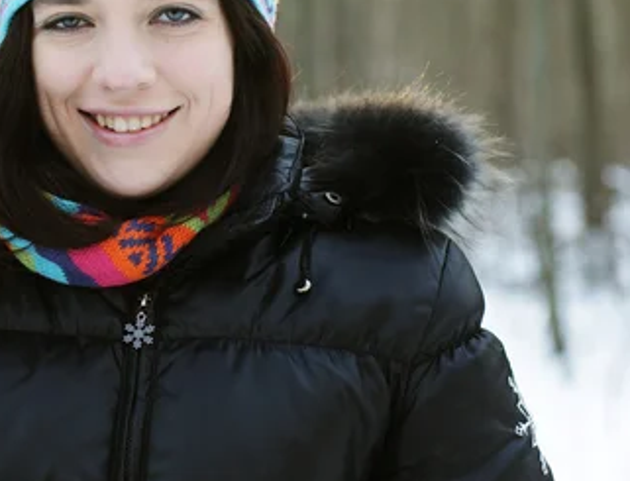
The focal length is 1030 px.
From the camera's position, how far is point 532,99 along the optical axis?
296 inches

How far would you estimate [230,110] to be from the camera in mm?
1536

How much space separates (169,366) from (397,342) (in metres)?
0.32

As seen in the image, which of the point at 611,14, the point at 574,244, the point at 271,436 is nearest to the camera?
the point at 271,436

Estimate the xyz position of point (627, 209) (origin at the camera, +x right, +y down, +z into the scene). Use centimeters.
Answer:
(331, -33, 1089)

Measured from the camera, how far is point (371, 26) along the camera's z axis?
25564 mm

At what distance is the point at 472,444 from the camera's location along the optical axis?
1414 mm

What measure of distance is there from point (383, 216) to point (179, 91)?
344mm

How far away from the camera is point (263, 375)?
1419mm

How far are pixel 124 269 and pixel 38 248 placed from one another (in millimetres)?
141

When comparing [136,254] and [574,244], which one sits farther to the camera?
[574,244]

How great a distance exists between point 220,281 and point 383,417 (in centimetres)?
30

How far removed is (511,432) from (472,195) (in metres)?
0.35

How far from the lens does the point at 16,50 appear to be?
4.86ft

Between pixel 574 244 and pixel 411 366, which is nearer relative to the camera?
pixel 411 366

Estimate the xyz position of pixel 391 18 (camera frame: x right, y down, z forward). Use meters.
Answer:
(1.97, -5.71, 26.25)

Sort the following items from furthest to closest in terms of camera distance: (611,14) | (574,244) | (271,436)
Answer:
(611,14)
(574,244)
(271,436)

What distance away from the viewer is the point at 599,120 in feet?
32.4

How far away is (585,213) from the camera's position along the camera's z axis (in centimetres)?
1020

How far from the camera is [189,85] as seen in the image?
142cm

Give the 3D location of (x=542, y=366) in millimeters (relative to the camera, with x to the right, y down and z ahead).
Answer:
(1632, 898, 7411)

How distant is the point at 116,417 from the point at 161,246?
239mm

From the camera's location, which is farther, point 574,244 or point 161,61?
point 574,244
